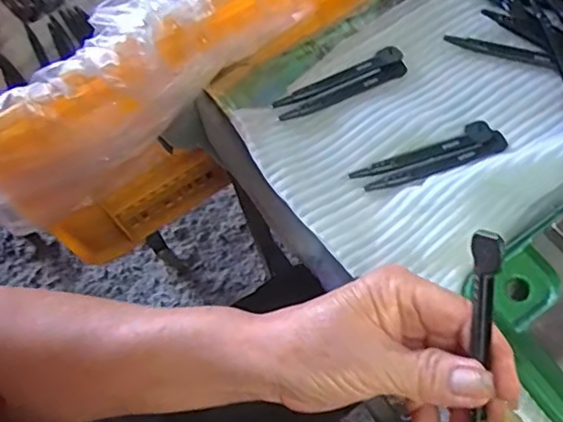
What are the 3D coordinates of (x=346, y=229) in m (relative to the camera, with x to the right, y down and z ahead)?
(0.039, 0.011, 0.370)

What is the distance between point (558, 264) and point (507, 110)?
0.13m

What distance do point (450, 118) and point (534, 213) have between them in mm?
84

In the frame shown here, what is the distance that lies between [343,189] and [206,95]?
12.1cm

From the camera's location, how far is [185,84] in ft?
1.41

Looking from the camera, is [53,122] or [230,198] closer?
[53,122]

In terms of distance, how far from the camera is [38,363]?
0.32m

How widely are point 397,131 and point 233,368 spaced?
201mm

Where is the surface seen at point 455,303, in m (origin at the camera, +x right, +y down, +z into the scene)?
(0.075, 0.040, 0.264)

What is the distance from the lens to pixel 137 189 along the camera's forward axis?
564mm

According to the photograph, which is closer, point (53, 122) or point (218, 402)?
point (218, 402)

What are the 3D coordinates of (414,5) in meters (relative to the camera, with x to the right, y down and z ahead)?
(0.098, -0.151, 0.448)

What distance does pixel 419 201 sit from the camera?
14.85 inches

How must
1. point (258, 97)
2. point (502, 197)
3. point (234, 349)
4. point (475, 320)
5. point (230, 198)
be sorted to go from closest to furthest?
point (475, 320) < point (234, 349) < point (502, 197) < point (258, 97) < point (230, 198)

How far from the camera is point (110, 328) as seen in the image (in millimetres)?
316

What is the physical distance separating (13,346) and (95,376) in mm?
47

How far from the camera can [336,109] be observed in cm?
41.6

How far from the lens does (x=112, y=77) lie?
405 mm

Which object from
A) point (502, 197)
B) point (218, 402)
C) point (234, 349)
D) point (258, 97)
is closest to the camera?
point (234, 349)

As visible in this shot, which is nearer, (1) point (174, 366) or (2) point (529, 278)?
(1) point (174, 366)

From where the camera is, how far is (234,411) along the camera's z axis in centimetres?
45.2

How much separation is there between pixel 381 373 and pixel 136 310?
13.4 cm

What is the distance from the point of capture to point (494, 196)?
37.2cm
